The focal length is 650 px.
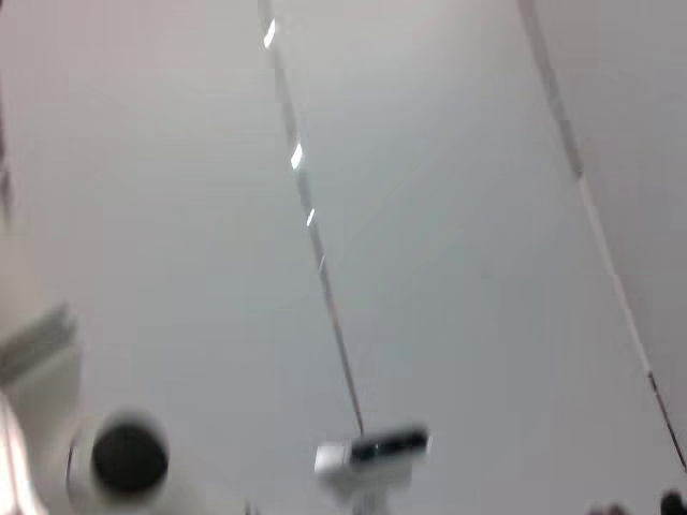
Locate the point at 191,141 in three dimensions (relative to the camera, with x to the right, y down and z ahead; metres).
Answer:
(-0.225, -0.167, 0.923)

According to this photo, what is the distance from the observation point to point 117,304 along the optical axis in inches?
33.52

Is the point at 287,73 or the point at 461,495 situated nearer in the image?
the point at 461,495

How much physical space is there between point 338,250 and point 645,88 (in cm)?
46.2

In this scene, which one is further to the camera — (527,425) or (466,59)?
(466,59)

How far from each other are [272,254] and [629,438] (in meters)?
0.544

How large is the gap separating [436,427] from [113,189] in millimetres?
540

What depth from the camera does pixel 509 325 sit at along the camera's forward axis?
90.7 centimetres

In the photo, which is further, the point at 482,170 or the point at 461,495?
the point at 482,170

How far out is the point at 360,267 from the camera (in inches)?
35.59

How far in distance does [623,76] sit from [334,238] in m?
0.454

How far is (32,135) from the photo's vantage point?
0.892 meters

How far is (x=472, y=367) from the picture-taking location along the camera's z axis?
88.7 cm

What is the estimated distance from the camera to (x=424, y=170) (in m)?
0.951

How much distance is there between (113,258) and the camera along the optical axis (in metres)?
0.866

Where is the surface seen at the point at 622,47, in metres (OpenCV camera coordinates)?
(0.370, -0.289, 0.896)

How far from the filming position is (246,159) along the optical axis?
92.6 centimetres

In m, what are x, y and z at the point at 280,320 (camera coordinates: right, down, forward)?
(-0.094, 0.083, 0.874)

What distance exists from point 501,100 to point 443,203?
19.3cm

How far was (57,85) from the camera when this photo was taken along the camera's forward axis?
917 millimetres

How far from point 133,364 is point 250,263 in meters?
0.198
